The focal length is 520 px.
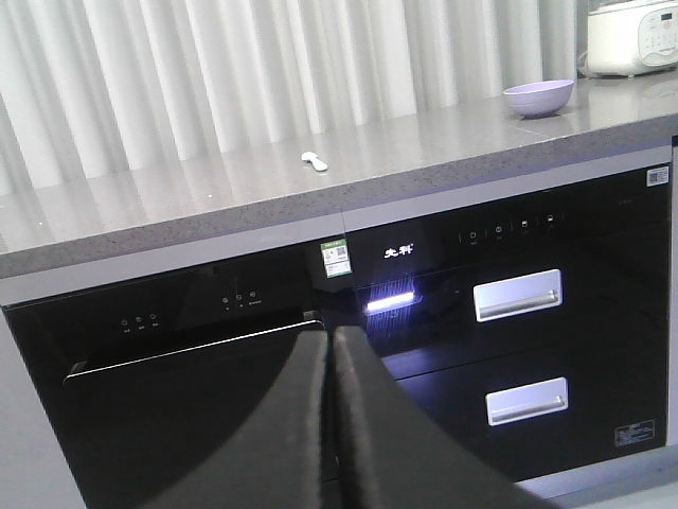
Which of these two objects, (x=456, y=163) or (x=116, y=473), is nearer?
(x=456, y=163)

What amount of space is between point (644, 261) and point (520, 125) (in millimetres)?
346

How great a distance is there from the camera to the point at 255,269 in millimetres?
928

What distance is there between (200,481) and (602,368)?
118.3 centimetres

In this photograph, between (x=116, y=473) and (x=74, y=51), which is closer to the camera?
(x=116, y=473)

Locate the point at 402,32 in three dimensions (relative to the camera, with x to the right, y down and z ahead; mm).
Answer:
(205, -545, 1429)

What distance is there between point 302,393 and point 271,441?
14mm

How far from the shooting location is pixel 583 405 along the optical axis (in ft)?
3.600

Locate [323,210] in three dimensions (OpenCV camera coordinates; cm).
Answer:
(-0.4, -4.0, 89.8)

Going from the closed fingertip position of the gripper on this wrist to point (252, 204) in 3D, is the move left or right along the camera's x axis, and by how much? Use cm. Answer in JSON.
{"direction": "left", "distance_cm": 12.4}

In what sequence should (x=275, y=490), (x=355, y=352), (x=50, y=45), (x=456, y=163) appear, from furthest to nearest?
(x=50, y=45) > (x=456, y=163) > (x=355, y=352) > (x=275, y=490)

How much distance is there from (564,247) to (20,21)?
4.644 feet

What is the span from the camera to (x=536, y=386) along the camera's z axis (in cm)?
107.0

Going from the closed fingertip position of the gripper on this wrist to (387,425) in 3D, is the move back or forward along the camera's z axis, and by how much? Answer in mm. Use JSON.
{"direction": "back", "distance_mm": 42}

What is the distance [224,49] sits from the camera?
56.71 inches

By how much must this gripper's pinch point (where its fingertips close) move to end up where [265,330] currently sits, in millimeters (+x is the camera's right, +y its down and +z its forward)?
(-109, 142, 819)

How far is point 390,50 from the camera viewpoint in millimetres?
1458

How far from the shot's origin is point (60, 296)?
899 mm

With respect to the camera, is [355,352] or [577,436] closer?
[355,352]

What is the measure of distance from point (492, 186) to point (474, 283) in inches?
7.38

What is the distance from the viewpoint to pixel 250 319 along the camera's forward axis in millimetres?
956

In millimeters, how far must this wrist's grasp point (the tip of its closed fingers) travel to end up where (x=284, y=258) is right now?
810

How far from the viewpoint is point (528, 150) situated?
0.892 metres

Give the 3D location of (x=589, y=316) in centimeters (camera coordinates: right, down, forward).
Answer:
(51.0, 16.0, 103.0)

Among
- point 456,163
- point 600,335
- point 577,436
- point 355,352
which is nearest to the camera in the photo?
point 355,352

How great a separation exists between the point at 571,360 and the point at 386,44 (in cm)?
92.9

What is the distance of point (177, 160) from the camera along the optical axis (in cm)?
150.4
